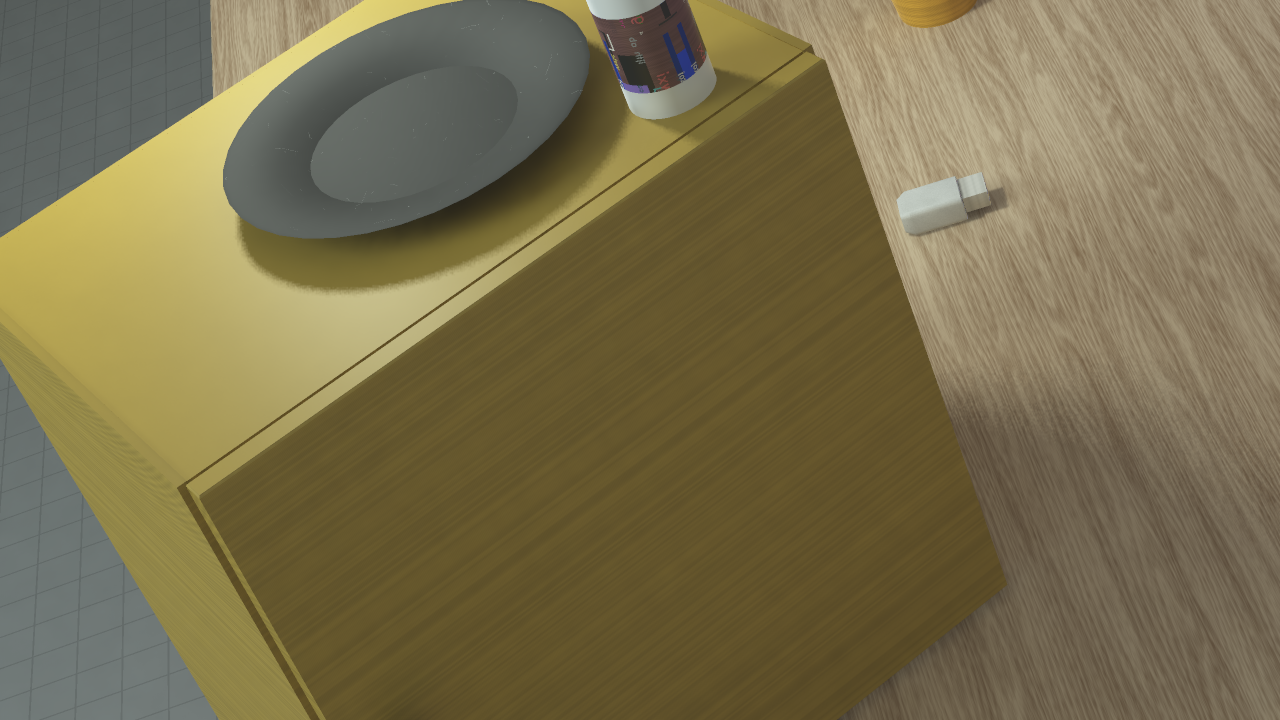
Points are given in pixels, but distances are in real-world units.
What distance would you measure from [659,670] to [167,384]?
0.286 m

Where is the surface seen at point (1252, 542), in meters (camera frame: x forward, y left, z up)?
(1.475, -0.318, -0.095)

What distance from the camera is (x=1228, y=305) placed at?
162.5cm

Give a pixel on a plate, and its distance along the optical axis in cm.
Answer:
[406,118], 137.6 cm

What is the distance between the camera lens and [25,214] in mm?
3532

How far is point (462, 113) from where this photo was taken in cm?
136.2

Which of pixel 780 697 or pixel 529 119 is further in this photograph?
pixel 780 697

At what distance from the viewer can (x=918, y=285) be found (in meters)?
1.733

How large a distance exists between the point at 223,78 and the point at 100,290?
2.926ft

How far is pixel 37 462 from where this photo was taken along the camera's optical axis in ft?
10.180

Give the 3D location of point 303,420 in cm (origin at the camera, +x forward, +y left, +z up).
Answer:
(121.8, 14.4, -2.6)

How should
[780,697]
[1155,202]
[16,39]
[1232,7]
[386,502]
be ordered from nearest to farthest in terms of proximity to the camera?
[386,502], [780,697], [1155,202], [1232,7], [16,39]

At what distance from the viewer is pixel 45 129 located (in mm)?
3685

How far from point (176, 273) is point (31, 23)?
270.1cm

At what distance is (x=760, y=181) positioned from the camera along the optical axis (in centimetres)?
130.8

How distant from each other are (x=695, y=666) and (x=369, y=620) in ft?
0.646

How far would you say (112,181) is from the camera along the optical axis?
56.34 inches

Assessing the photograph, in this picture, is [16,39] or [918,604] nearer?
[918,604]
